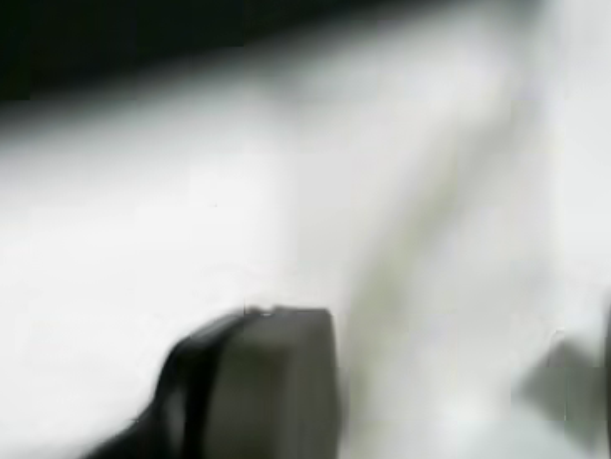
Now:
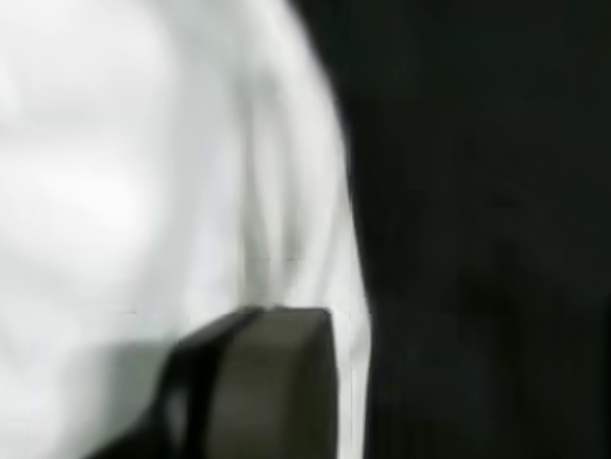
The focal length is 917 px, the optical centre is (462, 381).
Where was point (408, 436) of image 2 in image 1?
out of view
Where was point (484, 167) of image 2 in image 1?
out of view
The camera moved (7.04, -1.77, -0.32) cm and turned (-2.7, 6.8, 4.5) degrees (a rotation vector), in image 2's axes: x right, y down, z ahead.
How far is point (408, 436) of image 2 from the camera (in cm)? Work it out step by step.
In image 1: out of view, so can't triangulate
Depth: about 18.7 cm
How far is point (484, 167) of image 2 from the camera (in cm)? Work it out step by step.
In image 1: out of view, so can't triangulate
Depth: about 20.3 cm
